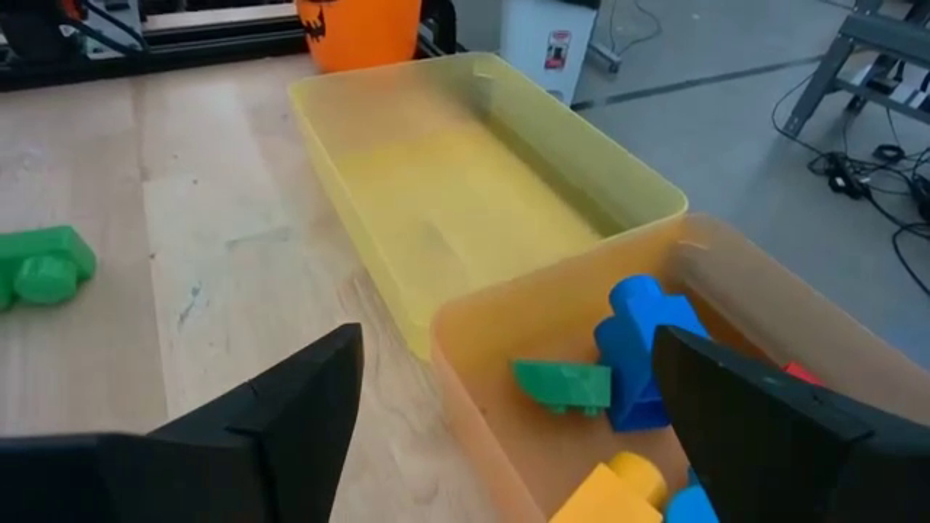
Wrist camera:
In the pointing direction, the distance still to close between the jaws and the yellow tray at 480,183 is 29.4 centimetres.
